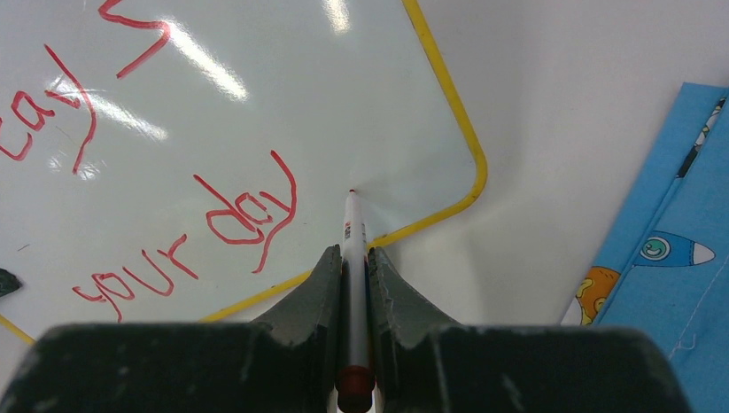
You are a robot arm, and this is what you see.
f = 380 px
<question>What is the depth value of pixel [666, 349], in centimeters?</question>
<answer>roughly 16.3 cm</answer>
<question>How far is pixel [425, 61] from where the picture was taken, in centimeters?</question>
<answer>roughly 19.3 cm</answer>
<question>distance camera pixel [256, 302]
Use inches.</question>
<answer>roughly 10.2 in</answer>
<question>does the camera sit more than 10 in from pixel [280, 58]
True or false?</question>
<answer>false</answer>
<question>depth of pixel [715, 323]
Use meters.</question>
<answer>roughly 0.160 m</answer>
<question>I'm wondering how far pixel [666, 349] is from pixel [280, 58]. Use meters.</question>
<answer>roughly 0.219 m</answer>
